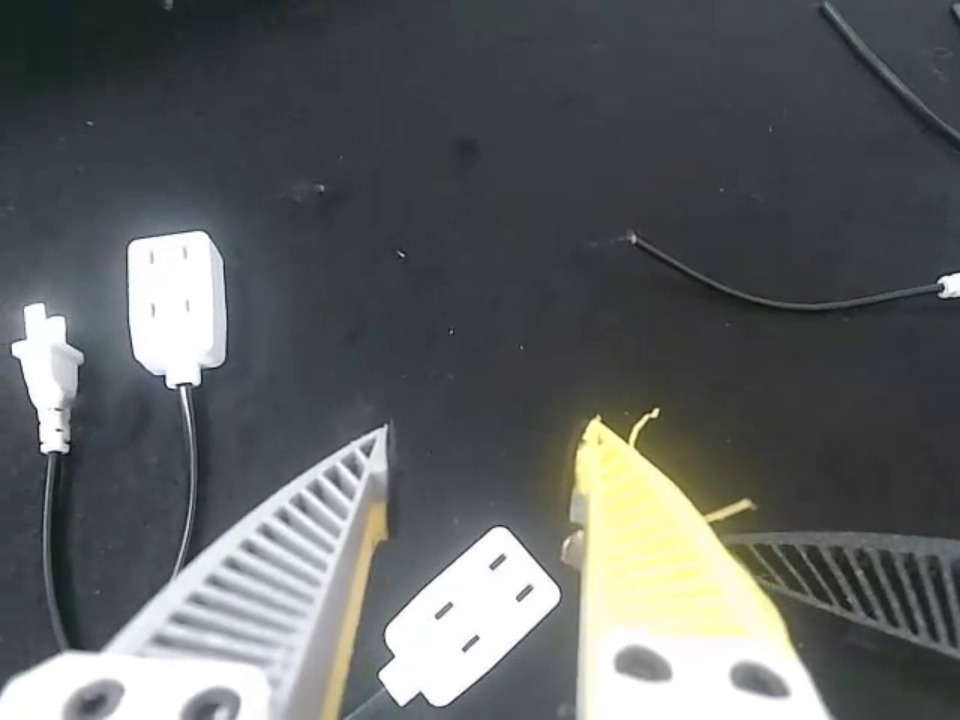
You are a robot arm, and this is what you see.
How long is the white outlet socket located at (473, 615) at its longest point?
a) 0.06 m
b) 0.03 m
a)
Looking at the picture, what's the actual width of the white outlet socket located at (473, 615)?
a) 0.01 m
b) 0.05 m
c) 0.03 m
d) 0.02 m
c)
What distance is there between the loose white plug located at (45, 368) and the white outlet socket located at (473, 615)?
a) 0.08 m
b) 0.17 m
b)
